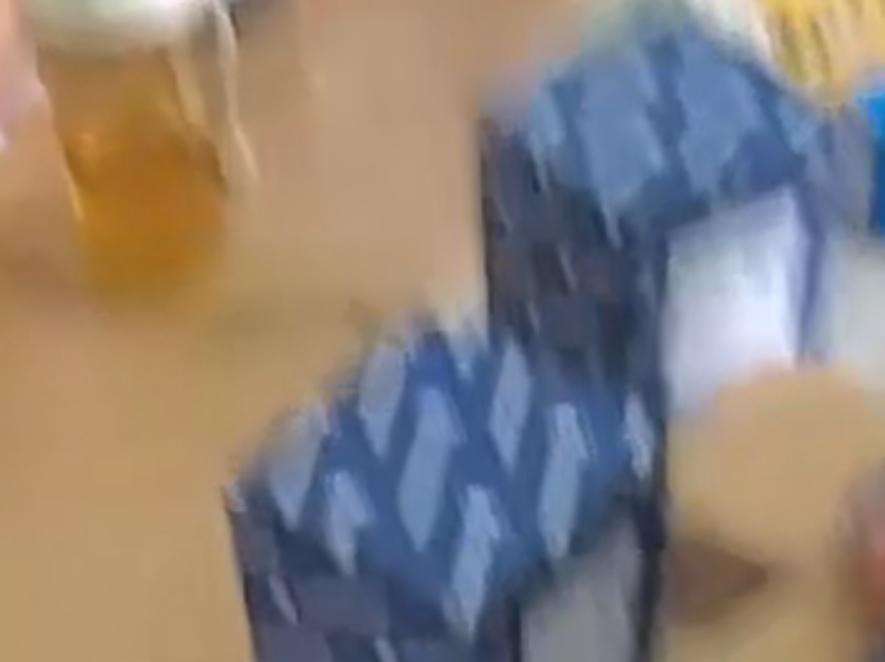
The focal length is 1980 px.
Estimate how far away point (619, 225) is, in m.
0.756
